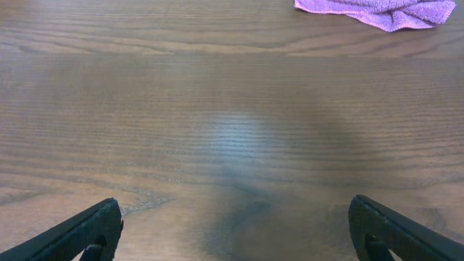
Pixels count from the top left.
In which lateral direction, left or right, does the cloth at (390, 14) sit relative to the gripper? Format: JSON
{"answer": "right"}
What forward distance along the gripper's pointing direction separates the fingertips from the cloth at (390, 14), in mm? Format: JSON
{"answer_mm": 281}
